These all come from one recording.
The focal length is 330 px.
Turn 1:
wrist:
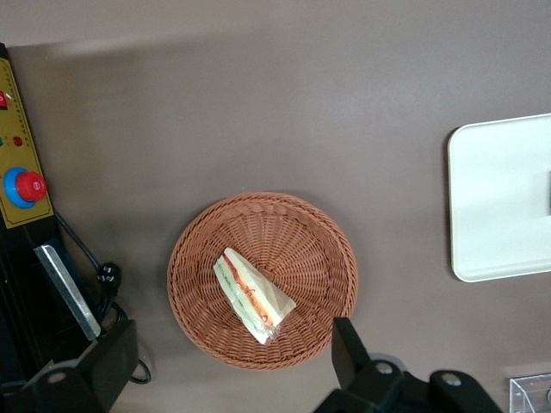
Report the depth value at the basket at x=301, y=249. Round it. 21in.
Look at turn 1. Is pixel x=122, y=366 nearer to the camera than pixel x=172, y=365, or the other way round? Pixel x=122, y=366.
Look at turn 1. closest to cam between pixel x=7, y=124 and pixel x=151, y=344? Pixel x=7, y=124.
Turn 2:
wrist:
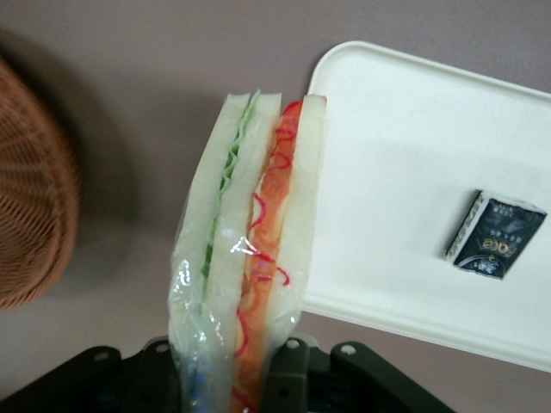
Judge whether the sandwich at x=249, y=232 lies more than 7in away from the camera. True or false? False.
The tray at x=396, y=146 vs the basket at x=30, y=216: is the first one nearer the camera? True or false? True.
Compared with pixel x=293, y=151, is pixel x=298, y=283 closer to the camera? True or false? True.
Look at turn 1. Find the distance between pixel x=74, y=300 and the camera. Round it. 19in.
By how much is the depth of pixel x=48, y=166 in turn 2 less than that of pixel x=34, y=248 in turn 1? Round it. 7in.
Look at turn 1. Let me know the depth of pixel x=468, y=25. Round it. 20in.
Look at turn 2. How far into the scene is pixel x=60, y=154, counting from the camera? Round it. 11in.
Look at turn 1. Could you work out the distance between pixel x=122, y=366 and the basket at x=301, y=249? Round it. 17in.
